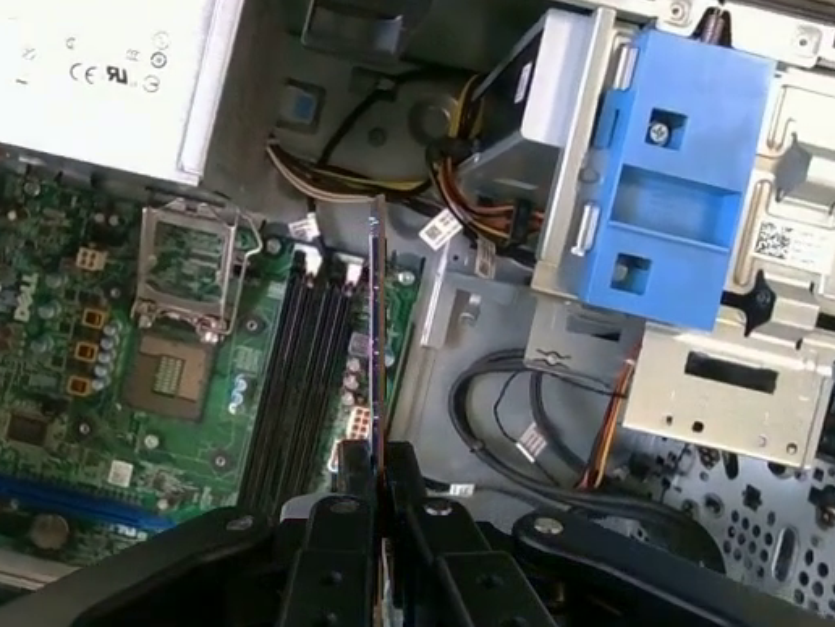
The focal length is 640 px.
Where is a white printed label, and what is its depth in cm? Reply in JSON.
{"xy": [801, 247], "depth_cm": 19.5}
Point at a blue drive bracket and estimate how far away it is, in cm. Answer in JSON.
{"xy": [667, 167], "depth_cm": 18.5}
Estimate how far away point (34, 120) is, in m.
0.196
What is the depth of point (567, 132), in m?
0.194
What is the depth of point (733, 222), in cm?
18.6
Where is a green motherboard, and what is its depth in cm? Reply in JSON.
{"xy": [102, 392], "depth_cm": 34.2}
